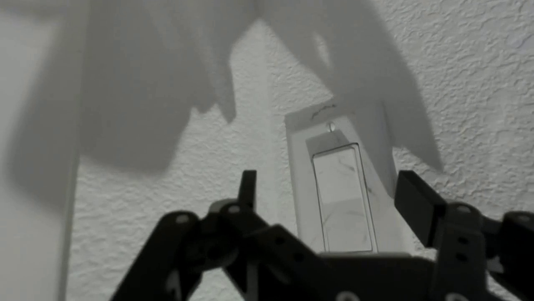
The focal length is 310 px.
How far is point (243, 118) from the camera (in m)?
0.224
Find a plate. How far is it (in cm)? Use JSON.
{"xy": [386, 226], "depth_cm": 17.3}
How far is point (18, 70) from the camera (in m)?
0.120
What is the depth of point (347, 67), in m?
0.210
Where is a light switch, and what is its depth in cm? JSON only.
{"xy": [344, 196], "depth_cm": 19.0}
